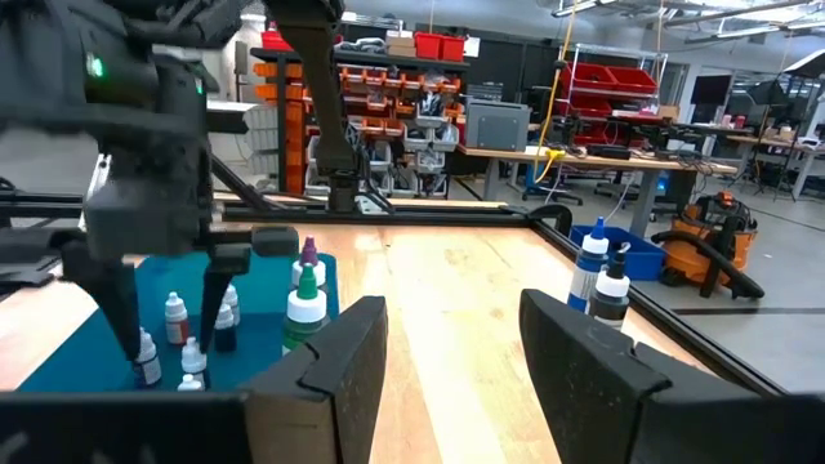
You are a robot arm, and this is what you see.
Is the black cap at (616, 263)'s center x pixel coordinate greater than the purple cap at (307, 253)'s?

yes

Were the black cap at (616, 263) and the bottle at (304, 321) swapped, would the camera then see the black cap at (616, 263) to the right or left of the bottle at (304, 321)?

left

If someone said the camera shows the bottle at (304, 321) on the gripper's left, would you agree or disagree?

agree

